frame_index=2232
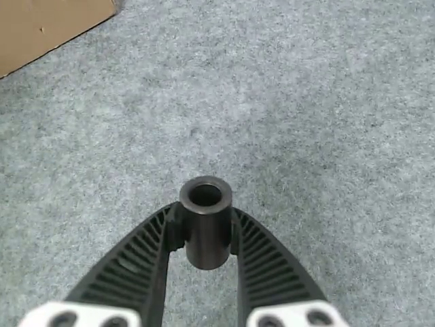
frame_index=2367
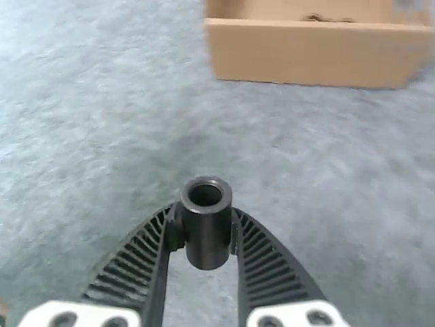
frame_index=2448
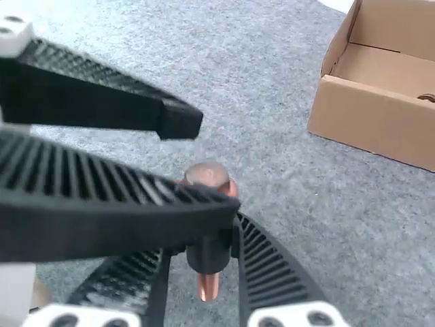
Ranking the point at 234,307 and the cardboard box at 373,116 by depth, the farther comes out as the cardboard box at 373,116.
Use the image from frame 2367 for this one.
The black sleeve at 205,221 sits 11.3 centimeters from the camera.
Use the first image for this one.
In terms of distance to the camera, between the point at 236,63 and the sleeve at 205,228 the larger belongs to the point at 236,63.
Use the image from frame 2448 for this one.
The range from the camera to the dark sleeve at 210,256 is 12.5 centimeters.
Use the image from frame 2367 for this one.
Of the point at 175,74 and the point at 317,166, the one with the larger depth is the point at 175,74.
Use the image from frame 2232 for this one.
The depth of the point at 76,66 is 28.3 centimeters.
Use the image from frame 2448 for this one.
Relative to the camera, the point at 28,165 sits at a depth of 7.1 centimeters.
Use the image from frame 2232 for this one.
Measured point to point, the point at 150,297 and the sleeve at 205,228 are 3.8 centimeters apart.
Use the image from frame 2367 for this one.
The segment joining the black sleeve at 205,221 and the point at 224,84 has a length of 23.1 centimeters.
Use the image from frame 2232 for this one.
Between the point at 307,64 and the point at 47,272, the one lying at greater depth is the point at 307,64.
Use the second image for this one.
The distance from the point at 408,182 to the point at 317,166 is 7.4 centimeters.
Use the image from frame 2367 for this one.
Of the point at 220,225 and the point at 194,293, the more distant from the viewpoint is the point at 194,293.
